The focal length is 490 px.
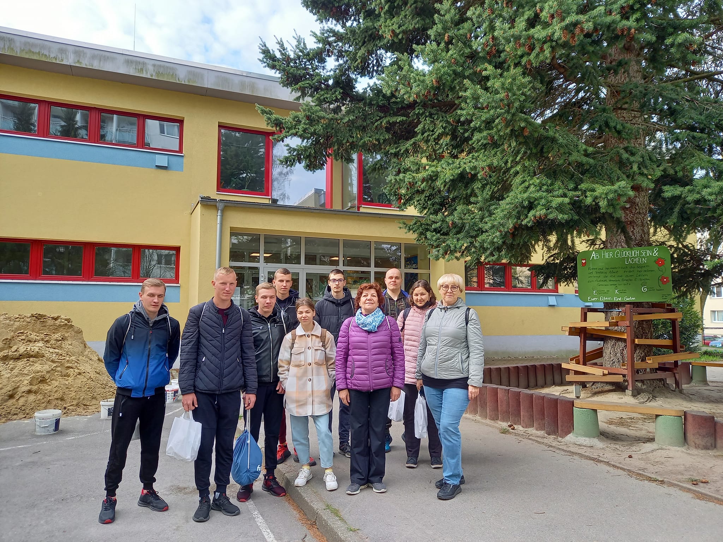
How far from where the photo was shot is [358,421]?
4.49 meters

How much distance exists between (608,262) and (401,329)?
4.12 meters

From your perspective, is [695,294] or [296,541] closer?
[296,541]

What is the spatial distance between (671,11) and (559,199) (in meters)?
3.13

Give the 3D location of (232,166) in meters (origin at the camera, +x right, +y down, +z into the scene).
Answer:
(-3.82, -3.10, 14.46)

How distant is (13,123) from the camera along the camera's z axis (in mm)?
12477

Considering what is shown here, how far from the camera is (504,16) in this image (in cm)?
615

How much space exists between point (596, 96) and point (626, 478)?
5.29 m

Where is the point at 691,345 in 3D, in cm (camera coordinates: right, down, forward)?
(1228, 279, 1811)

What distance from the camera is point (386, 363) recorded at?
4.56 metres

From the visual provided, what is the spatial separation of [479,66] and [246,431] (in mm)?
5563

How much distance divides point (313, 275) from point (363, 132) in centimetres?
582

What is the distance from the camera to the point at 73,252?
12641mm

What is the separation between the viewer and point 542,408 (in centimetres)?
642

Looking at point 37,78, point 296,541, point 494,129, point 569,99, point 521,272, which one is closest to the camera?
point 296,541

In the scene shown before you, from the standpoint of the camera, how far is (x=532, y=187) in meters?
6.28

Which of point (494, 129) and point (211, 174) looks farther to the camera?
point (211, 174)

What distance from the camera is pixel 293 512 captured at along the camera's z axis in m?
4.28

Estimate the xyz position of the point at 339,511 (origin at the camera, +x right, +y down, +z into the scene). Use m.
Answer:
(-0.19, 1.99, 4.02)

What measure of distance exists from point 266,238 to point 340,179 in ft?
10.8

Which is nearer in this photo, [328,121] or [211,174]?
[328,121]

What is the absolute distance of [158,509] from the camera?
4.18 m

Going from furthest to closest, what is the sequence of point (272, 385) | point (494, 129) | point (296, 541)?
point (494, 129) → point (272, 385) → point (296, 541)
